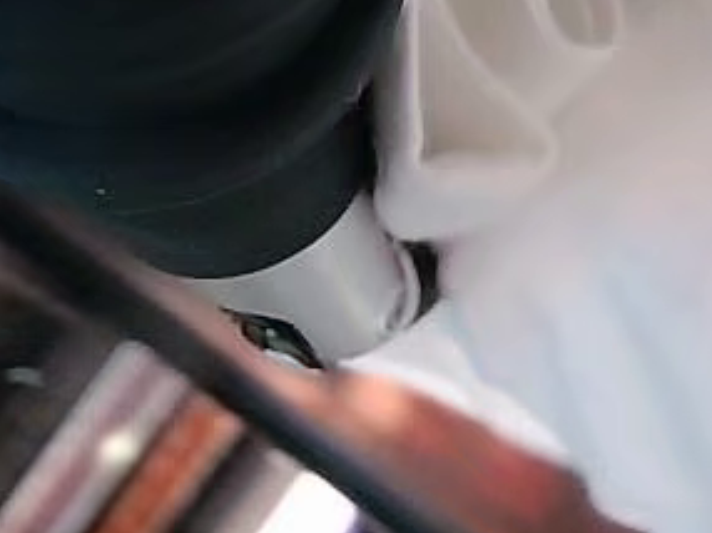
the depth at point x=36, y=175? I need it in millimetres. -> 67 millimetres
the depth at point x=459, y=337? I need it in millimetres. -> 104 millimetres
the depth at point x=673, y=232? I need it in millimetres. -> 97 millimetres
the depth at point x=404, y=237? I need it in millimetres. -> 94 millimetres
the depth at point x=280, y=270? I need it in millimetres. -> 85 millimetres
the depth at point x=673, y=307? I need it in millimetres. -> 96 millimetres
